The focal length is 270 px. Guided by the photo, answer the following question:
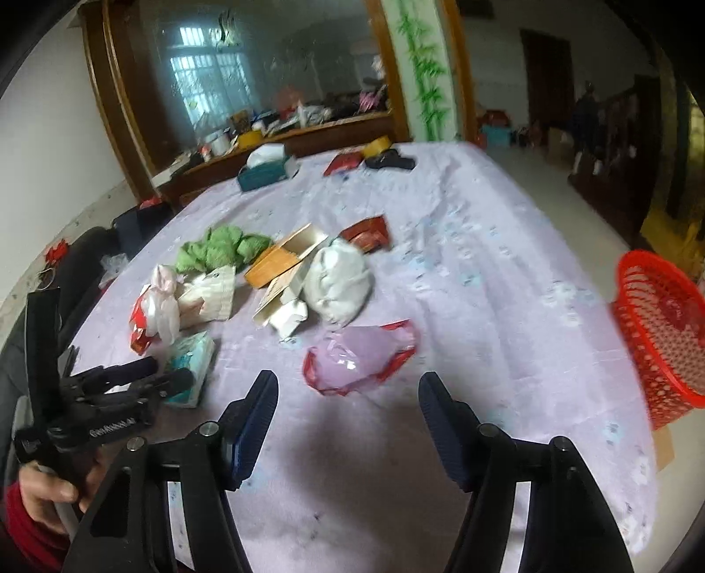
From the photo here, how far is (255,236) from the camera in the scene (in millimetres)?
347

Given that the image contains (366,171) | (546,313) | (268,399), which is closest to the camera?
(268,399)

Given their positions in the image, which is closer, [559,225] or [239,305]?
[239,305]

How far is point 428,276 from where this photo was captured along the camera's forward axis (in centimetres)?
26.0

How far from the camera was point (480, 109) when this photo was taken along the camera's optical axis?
2906 mm

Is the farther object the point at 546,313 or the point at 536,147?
the point at 536,147

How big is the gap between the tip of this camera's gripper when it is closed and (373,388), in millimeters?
67

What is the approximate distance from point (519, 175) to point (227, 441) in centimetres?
307.8

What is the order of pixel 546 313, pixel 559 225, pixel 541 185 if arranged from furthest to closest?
pixel 541 185
pixel 559 225
pixel 546 313

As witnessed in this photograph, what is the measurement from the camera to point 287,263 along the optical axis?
25.1 cm

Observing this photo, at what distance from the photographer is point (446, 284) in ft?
0.808

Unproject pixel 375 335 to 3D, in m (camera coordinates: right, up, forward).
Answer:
(0.019, -0.021, 0.184)

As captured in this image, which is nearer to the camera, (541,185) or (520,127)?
(541,185)

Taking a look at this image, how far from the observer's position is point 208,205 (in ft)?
2.184

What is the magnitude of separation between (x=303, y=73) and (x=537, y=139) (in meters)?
3.998

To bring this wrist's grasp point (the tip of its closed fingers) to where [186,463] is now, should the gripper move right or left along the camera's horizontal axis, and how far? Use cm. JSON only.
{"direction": "left", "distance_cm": 4.4}

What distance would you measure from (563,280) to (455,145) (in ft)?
1.899

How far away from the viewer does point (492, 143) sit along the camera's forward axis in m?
2.964

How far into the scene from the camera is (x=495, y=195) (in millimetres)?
357

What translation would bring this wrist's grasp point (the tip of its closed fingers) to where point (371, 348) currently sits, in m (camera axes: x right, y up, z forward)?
(0.015, 0.008, 0.045)

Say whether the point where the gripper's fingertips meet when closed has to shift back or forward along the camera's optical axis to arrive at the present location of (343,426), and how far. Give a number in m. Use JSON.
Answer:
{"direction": "forward", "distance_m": 0.043}

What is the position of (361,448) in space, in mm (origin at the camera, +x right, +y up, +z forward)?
(9, -93, 158)

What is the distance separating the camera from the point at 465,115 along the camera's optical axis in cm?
72.1

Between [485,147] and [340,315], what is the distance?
12.941 ft

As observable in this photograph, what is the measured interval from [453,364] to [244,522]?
18.8cm

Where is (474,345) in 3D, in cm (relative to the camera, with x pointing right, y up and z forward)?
(9.9, -3.1, 19.2)

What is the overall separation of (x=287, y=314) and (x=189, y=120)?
1.488m
